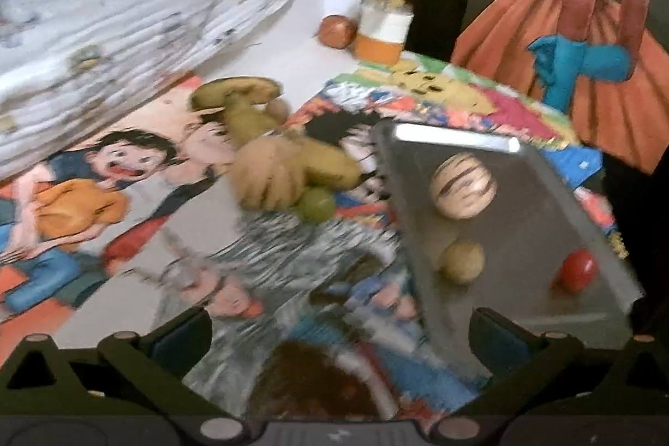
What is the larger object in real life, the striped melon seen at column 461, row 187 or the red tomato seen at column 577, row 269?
The striped melon

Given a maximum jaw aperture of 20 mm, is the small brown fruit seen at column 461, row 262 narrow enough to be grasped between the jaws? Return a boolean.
False

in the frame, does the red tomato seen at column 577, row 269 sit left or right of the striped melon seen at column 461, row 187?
Right

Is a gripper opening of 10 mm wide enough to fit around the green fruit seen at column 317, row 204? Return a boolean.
False

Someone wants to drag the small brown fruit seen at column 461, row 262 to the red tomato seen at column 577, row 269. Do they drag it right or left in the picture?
Right

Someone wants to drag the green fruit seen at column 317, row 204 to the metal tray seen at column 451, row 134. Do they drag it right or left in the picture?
Right

